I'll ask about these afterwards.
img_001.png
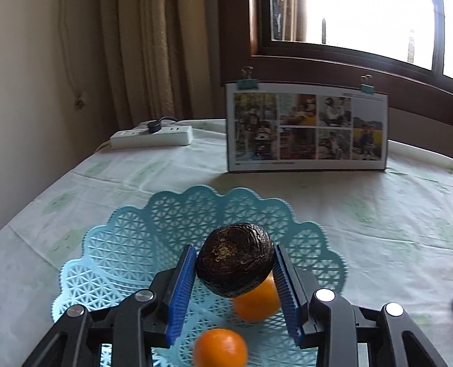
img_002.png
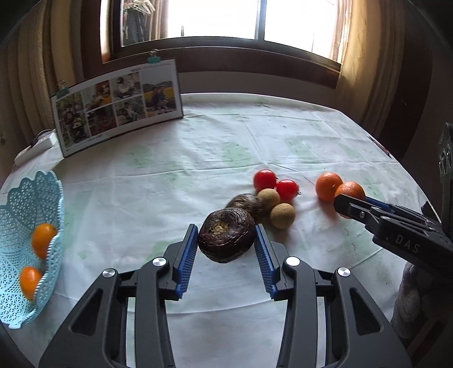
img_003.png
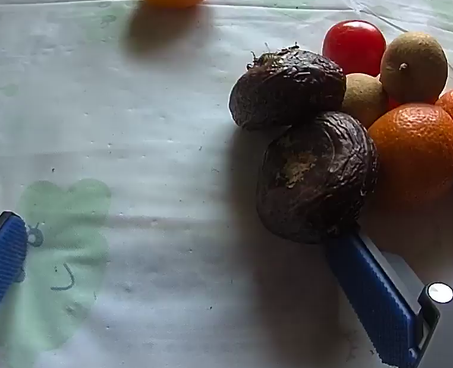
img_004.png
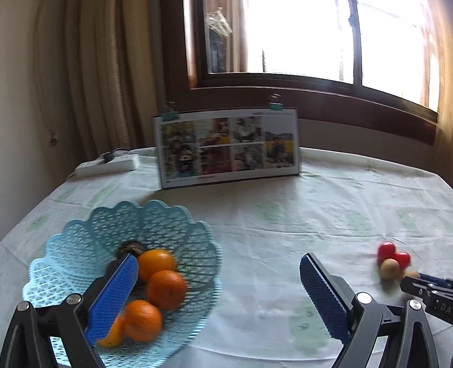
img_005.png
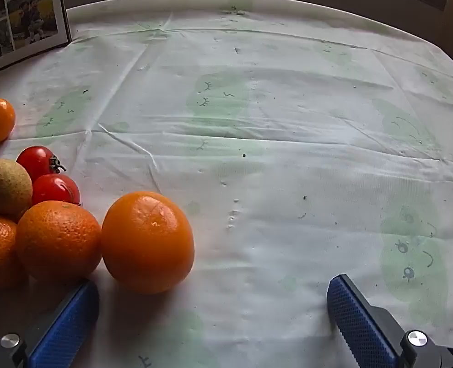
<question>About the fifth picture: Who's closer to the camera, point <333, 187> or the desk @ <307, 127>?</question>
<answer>I'd say point <333, 187>.</answer>
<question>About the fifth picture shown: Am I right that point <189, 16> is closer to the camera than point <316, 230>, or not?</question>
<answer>no</answer>
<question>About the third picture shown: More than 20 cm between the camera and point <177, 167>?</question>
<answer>no</answer>
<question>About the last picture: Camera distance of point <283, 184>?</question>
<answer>Somewhere near 15.0 cm.</answer>
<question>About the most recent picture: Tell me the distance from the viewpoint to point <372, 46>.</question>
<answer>That's 29.8 cm.</answer>
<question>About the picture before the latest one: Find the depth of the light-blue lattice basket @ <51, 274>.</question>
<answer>15.9 cm or so.</answer>
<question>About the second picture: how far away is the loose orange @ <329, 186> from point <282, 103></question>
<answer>Estimated: 37.1 cm.</answer>
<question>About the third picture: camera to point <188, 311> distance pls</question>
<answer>Depth: 10.8 cm.</answer>
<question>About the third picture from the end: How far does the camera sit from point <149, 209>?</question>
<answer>12.0 cm or so.</answer>
